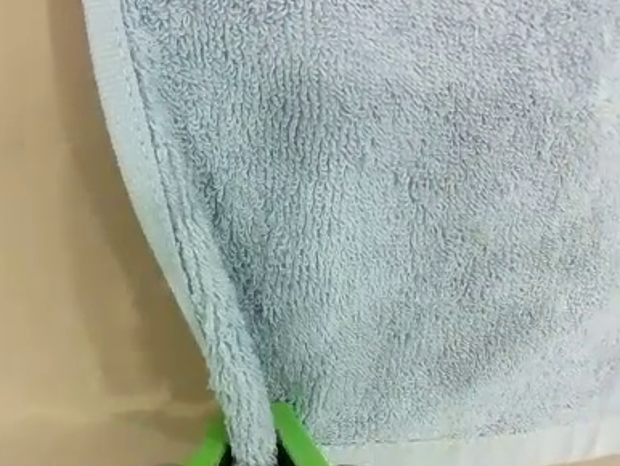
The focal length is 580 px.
1. What is the true 3D distance from point x=269, y=296 to point x=365, y=370?
3.2 centimeters
2. How far away does point x=270, y=420 sit from the point where this was shot?
12.6 centimeters
3. Give me the depth of point x=553, y=94.
13.2 centimeters
4. Checking: how far is point x=553, y=94 from point x=259, y=314?
8.9 centimeters
